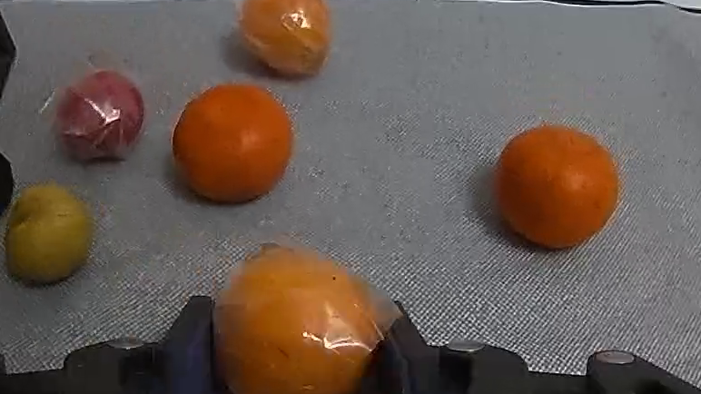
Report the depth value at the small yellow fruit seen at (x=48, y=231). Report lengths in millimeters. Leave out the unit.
170

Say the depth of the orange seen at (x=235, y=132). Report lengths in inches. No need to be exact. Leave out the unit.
8

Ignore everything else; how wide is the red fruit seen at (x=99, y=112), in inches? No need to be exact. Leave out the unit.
1

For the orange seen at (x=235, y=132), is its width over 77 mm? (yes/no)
No

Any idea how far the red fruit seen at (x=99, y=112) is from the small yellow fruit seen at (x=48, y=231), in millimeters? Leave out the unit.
54

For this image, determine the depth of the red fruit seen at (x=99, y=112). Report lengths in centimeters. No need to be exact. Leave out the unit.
21

